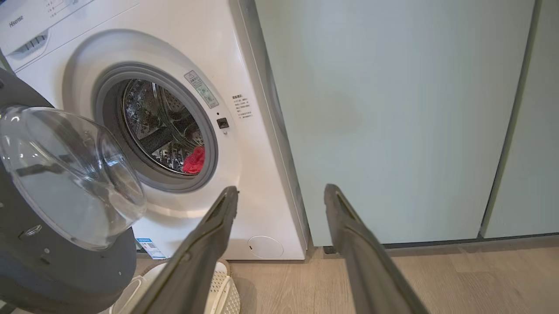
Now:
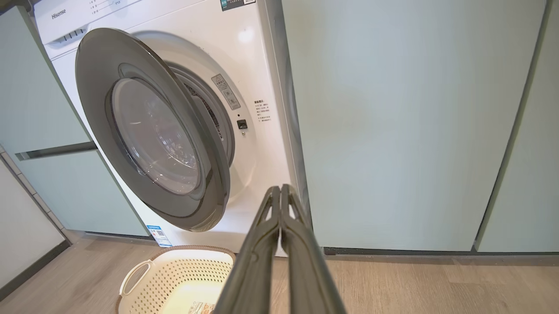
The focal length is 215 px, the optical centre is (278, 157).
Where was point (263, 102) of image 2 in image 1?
[241, 97]
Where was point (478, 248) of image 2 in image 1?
[485, 234]
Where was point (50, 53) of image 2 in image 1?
[13, 65]
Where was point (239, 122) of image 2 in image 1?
[219, 121]
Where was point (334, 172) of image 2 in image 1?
[326, 167]
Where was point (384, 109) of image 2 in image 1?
[373, 94]
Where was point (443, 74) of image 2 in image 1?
[434, 50]
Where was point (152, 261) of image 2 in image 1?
[142, 276]
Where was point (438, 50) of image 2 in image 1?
[427, 24]
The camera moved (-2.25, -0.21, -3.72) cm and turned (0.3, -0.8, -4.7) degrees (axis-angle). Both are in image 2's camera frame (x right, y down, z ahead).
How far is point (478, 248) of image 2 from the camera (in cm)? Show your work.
Same point in image 1: (485, 234)
Lens distortion: too large to triangulate
Depth ≈ 53.0 cm
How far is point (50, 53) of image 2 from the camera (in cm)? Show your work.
Same point in image 1: (13, 65)
Lens distortion: too large to triangulate
Depth ≈ 52.3 cm
